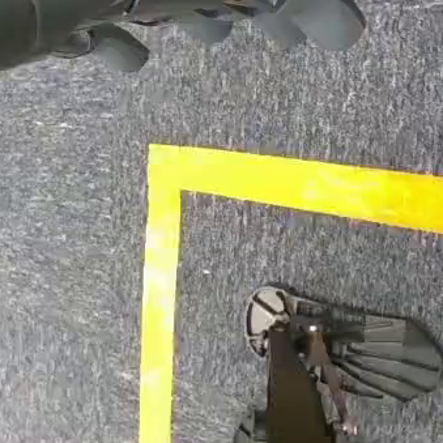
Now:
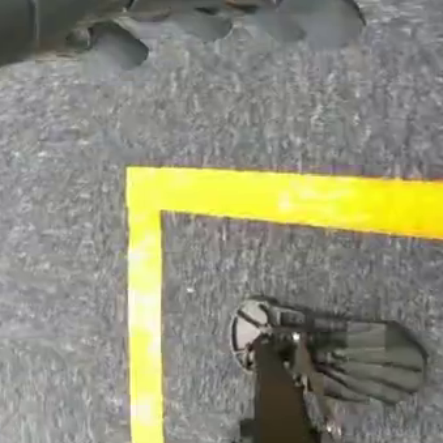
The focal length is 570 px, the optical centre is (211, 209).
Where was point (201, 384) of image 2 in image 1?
[212, 366]
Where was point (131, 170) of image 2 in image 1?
[153, 147]
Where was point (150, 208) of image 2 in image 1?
[171, 187]
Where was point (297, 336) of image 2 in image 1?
[313, 327]
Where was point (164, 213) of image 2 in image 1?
[184, 193]
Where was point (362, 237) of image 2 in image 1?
[387, 230]
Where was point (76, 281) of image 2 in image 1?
[92, 255]
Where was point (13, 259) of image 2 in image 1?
[30, 228]
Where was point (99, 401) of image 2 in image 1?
[109, 375]
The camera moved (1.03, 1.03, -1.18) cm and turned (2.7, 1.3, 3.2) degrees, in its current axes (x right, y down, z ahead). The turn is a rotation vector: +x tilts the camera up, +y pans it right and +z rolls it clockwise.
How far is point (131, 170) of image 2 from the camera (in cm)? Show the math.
In image 1: (153, 147)
Lens distortion: small
Without the rotation = (153, 147) rotated by (-2.7, -1.3, -3.2) degrees = (138, 178)
Parallax in y = 178 - 170 = 8 px, too small to triangulate
Depth by eye ≈ 79.8 cm
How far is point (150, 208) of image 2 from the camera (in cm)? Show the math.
In image 1: (171, 187)
Lens distortion: small
Without the rotation = (171, 187) rotated by (-2.7, -1.3, -3.2) degrees = (158, 216)
Parallax in x = 158 - 150 = 8 px, too small to triangulate
Depth by eye ≈ 78.9 cm
